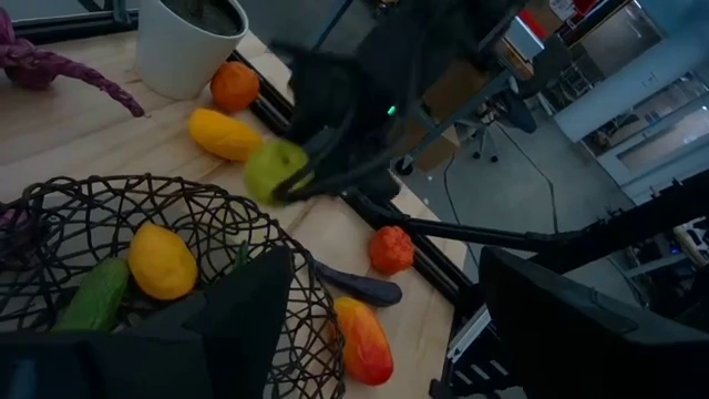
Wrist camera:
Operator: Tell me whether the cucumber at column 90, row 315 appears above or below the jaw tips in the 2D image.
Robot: The cucumber at column 90, row 315 appears below the jaw tips in the 2D image.
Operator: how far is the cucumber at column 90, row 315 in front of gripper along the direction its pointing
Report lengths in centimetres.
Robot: Looks like 15.0 centimetres.
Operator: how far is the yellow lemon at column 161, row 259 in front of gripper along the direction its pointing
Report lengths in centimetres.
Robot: Looks like 19.9 centimetres.
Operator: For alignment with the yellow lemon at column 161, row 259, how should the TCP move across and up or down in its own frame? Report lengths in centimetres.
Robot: The gripper should go 19.5 centimetres to the left and 10.9 centimetres down.
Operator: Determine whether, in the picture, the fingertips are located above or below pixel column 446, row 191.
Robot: In the picture, the fingertips are below pixel column 446, row 191.
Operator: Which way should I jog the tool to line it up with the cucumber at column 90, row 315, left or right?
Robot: Confirmed: left.
